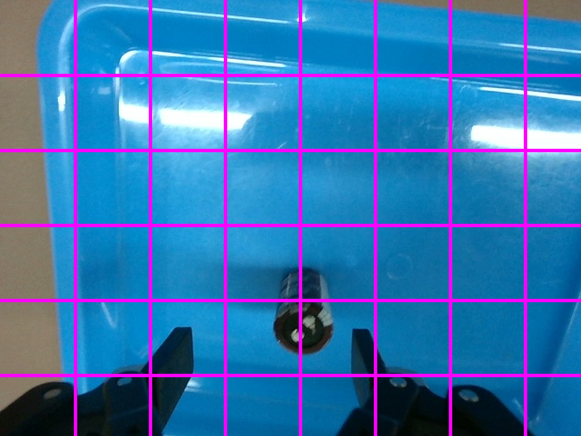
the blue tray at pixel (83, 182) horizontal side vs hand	Left
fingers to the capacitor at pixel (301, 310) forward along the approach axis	1 centimetre
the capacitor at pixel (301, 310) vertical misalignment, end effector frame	Up 2 centimetres
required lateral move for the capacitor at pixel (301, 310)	Right
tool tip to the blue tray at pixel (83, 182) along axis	3 centimetres
